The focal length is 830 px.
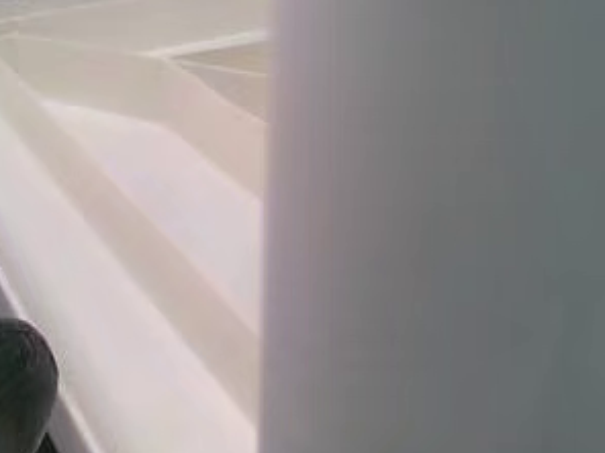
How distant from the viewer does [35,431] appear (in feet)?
0.298

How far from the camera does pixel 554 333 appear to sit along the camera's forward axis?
0.055 m

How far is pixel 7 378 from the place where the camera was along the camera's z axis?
8.4 centimetres

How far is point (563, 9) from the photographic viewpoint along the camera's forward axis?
5.3 cm

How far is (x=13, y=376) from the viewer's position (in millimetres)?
86

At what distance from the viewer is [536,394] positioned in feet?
0.190
